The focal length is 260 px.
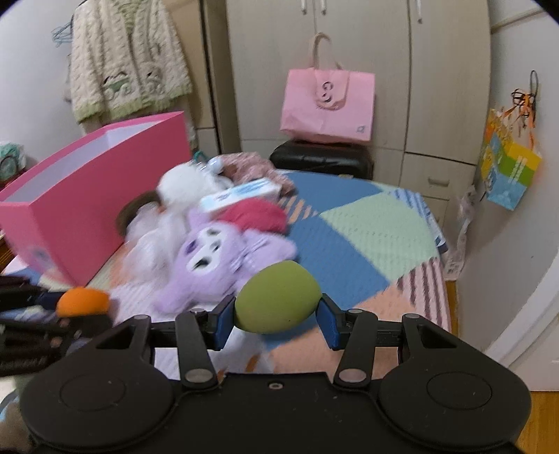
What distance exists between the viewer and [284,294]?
0.132m

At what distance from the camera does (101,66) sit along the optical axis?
65.0 cm

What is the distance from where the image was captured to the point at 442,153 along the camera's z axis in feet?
2.792

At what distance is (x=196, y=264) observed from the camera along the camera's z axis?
7.80 inches

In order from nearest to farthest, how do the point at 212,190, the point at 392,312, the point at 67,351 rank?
1. the point at 67,351
2. the point at 392,312
3. the point at 212,190

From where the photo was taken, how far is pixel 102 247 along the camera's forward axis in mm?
245

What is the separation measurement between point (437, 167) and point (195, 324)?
1.122 metres

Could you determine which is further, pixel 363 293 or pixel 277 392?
pixel 363 293

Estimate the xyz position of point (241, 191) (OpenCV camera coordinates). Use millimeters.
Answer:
(-35, -53, 265)

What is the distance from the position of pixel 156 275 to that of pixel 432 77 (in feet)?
3.435

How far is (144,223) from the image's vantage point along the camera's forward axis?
23.1 centimetres

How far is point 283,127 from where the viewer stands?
2.806ft

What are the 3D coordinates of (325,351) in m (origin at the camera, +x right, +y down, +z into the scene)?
(0.035, 0.075, 0.166)

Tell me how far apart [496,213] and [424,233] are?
2.379ft

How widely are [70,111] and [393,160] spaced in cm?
173.7

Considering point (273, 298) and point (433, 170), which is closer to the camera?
point (273, 298)

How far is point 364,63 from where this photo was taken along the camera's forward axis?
29.33 inches

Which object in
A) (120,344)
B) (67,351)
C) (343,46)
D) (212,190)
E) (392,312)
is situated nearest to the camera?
(120,344)

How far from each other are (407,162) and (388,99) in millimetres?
273

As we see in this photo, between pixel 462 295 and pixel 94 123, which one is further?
pixel 462 295

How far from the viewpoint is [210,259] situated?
0.199 meters

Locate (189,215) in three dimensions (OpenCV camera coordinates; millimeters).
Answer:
(-82, -26, 239)

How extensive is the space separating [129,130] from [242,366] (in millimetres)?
449
